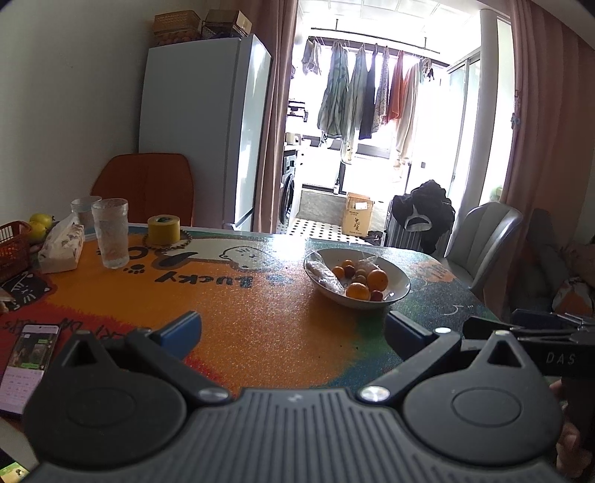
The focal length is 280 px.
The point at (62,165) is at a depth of 70.8 centimetres.
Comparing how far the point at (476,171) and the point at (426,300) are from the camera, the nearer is the point at (426,300).
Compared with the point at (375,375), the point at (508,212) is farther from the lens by 85.5 centimetres.
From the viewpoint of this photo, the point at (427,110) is 215.9 centimetres away.
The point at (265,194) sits 150.7 centimetres from the camera.
